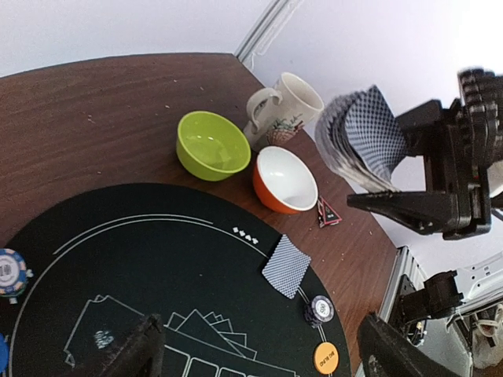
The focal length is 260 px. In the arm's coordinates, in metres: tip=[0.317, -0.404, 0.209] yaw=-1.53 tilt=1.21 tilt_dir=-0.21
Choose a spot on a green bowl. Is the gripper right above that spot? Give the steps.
Green bowl: pixel (214, 151)
Spot straight below the gripper: (156, 354)
Gap right in the picture ≈ 0.022 m
Gap up in the picture ≈ 0.293 m
Picture right, in the arm's axes = (cos(yaw), sin(yaw)) = (cos(-1.53), sin(-1.53)) = (0.041, -0.999)
Picture up, in the arm's axes = (-sin(yaw), cos(yaw)) = (0.999, 0.041)
Move = gap right * picture right + gap up * picture up = 0.022 * (0.041, -0.999) + 0.293 * (0.999, 0.041) = (0.294, -0.010) m
Goal = tip + move = (0.317, -0.404) + (0.294, -0.010) = (0.611, -0.414) m
Length of the move = sqrt(0.294^2 + (-0.010)^2) = 0.294 m
Lined up (within 0.02 m)? 0.294 >= 0.02, so no
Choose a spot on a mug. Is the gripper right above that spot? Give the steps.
Mug: pixel (280, 109)
Spot straight below the gripper: (156, 354)
Gap right in the picture ≈ 0.087 m
Gap up in the picture ≈ 0.349 m
Picture right, in the arm's axes = (cos(yaw), sin(yaw)) = (cos(-1.53), sin(-1.53)) = (0.041, -0.999)
Picture up, in the arm's axes = (-sin(yaw), cos(yaw)) = (0.999, 0.041)
Move = gap right * picture right + gap up * picture up = 0.087 * (0.041, -0.999) + 0.349 * (0.999, 0.041) = (0.352, -0.073) m
Goal = tip + move = (0.317, -0.404) + (0.352, -0.073) = (0.669, -0.477) m
Length of the move = sqrt(0.352^2 + (-0.073)^2) = 0.359 m
Lined up (within 0.02 m)? 0.359 >= 0.02, so no
